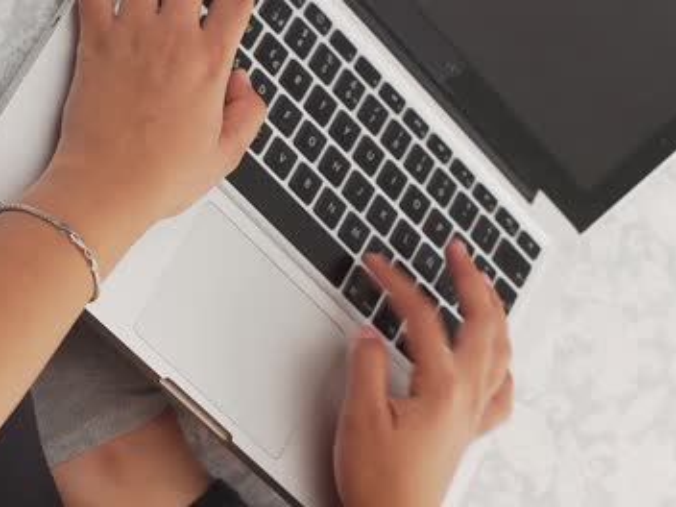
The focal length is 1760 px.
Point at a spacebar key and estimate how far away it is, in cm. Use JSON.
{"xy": [292, 219], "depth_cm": 95.6}
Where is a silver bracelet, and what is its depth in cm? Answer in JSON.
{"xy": [62, 229], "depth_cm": 86.8}
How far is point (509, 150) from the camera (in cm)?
101.1
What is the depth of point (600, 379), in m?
1.124
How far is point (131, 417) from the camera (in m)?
1.052
